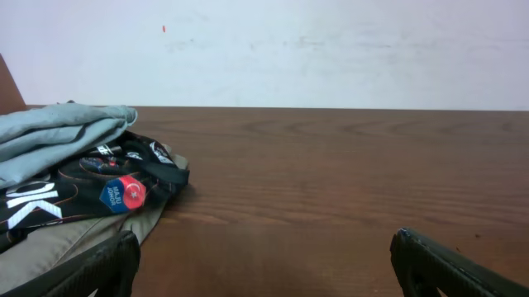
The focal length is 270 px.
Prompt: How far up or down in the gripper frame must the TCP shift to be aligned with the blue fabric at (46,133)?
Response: 2.4 centimeters down

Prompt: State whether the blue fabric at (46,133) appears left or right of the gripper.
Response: left

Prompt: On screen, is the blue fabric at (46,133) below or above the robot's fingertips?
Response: above

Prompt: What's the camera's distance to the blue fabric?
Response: about 24.8 centimeters

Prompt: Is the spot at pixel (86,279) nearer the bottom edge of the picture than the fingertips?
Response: yes

